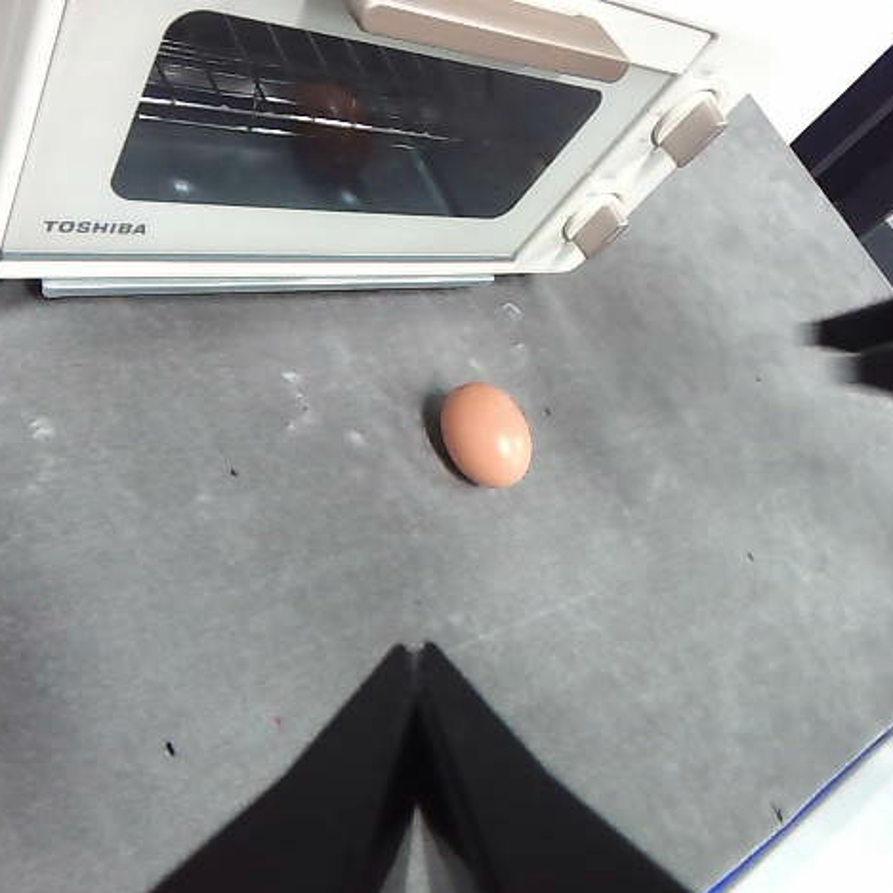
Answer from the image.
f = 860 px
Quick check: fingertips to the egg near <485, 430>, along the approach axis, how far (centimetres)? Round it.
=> Still 32 cm.
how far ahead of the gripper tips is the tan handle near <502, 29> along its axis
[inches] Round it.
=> It's 9 in.
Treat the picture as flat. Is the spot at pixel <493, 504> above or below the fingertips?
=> In the picture, the spot at pixel <493, 504> is above the fingertips.
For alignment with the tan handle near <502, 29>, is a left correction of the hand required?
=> no
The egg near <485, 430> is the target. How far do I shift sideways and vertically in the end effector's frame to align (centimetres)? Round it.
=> In the tool frame, pointing the fingers straight at the egg near <485, 430> calls for a shift of 3 cm right and 7 cm down.
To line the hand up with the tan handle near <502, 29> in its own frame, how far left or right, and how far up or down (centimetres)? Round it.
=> The gripper should go 3 cm right and 11 cm up.
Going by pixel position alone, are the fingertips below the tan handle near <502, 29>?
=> Yes.
